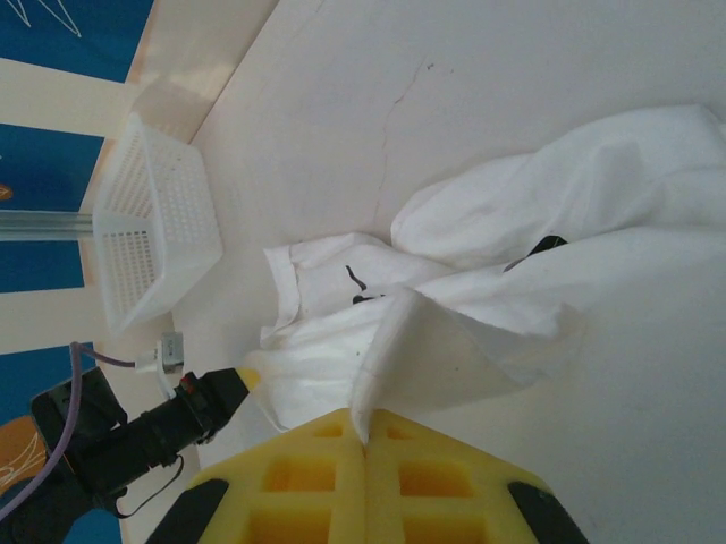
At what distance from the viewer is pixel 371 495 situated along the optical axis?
0.06m

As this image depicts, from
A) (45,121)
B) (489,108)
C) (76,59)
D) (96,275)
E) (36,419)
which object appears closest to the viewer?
(489,108)

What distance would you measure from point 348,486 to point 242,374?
48.7 centimetres

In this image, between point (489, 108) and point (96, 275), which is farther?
point (96, 275)

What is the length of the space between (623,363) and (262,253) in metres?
0.44

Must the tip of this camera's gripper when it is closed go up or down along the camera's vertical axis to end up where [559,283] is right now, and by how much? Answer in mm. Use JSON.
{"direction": "up", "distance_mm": 26}

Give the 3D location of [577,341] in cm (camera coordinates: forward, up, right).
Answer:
(29.2, -4.6, 14.3)

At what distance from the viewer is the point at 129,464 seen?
0.43 metres

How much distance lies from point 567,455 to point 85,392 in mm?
434

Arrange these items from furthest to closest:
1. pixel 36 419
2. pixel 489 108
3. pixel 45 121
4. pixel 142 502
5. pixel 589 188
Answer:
pixel 142 502
pixel 45 121
pixel 36 419
pixel 489 108
pixel 589 188

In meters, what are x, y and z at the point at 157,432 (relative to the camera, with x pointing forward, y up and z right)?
(0.456, -0.165, -0.210)

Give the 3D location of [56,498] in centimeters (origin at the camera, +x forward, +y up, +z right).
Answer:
(39.2, -20.1, -27.0)

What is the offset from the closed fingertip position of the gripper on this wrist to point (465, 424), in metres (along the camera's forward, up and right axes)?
(0.270, -0.091, 0.085)

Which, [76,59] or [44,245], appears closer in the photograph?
[76,59]

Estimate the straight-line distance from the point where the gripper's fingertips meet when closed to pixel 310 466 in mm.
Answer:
24

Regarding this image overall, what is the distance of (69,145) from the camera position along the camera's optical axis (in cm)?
67.1

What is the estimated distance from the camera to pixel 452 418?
1.227 feet

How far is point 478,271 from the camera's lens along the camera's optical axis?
0.31 m

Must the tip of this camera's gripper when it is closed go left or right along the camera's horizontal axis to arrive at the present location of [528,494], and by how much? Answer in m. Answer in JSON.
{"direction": "right", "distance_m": 0.022}

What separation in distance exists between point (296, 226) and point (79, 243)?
583mm

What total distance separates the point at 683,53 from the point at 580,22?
67mm

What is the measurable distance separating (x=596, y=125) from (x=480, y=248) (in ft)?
0.38

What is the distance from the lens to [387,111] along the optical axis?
411mm

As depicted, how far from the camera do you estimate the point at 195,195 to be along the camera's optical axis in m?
0.66

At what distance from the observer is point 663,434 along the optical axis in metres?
0.26

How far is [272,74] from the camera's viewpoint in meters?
0.55
